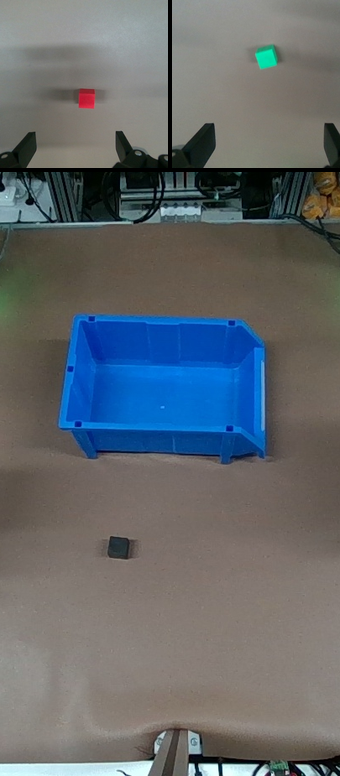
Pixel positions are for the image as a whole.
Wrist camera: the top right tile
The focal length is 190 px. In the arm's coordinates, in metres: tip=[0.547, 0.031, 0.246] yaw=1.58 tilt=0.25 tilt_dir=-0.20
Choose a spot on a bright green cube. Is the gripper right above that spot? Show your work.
Bright green cube: pixel (266, 57)
Spot straight below the gripper: (282, 58)
Gap right in the image ≈ -0.028 m
Gap up in the image ≈ 0.012 m
Image right, in the arm's axes = (cos(yaw), sin(yaw)) = (cos(1.58), sin(1.58)) = (-0.009, 1.000)
Image up, in the arm's axes = (-sin(yaw), cos(yaw)) = (-1.000, -0.009)
Move = gap right × image right + gap up × image up = -0.028 × (-0.009, 1.000) + 0.012 × (-1.000, -0.009) = (-0.012, -0.028) m
Target = tip + move = (0.547, 0.031) + (-0.012, -0.028) = (0.535, 0.003) m
Length of the move = √((-0.012)² + (-0.028)²) = 0.030 m
Lined up (within 0.02 m)? 0.030 ≥ 0.02, so no
